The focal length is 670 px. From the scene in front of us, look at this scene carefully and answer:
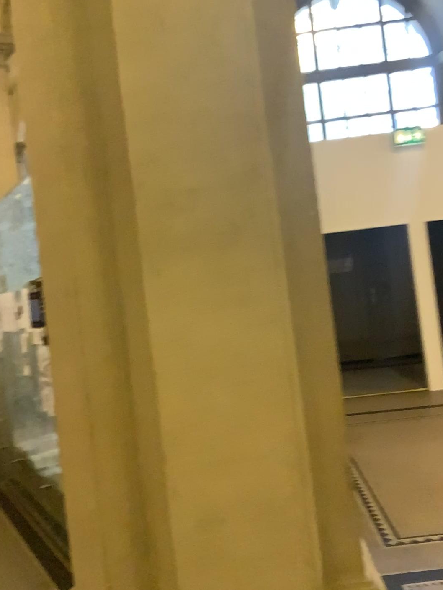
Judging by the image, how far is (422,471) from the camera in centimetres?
492

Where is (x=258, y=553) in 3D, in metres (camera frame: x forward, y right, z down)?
(2.65, 0.14, 0.99)

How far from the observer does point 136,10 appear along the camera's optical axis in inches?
100

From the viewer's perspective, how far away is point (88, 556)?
105 inches

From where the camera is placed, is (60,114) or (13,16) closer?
(60,114)

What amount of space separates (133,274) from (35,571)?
7.62 ft

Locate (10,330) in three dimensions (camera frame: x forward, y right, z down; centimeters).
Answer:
(472, -147, 25)

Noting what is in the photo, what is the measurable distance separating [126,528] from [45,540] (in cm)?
194

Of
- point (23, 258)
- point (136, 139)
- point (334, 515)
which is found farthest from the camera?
point (23, 258)

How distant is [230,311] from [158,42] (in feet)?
3.59

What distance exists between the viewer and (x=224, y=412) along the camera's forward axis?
262 centimetres

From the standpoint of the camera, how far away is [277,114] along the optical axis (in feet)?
9.18

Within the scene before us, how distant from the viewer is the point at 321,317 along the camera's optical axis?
291 cm

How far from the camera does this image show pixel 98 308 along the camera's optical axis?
105 inches

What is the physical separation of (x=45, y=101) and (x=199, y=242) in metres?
0.87

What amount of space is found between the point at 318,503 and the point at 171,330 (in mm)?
965

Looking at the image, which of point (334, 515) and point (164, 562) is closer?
point (164, 562)

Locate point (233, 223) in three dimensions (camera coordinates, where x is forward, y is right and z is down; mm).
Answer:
(2624, 48, -280)

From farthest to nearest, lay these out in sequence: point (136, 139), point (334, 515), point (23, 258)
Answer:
point (23, 258) > point (334, 515) > point (136, 139)

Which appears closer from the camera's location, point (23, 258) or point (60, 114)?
point (60, 114)

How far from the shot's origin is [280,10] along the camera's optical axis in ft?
9.37

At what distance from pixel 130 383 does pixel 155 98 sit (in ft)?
3.68

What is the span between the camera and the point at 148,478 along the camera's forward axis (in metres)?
2.61
